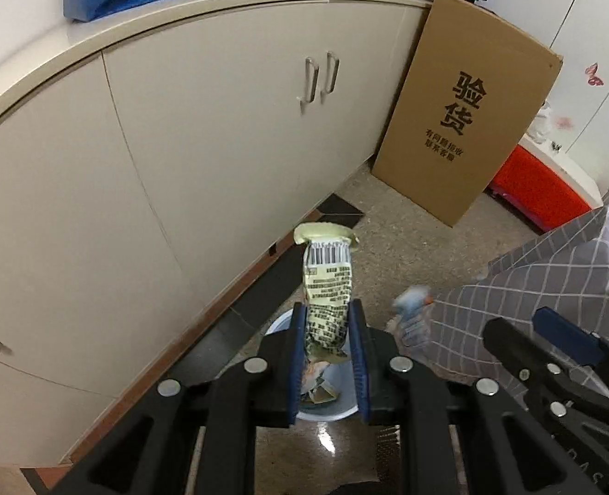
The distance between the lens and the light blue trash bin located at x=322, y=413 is 52.0 centimetres.
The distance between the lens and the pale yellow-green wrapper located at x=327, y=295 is 13.0 centimetres.
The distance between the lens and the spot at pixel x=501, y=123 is 69.7 centimetres.
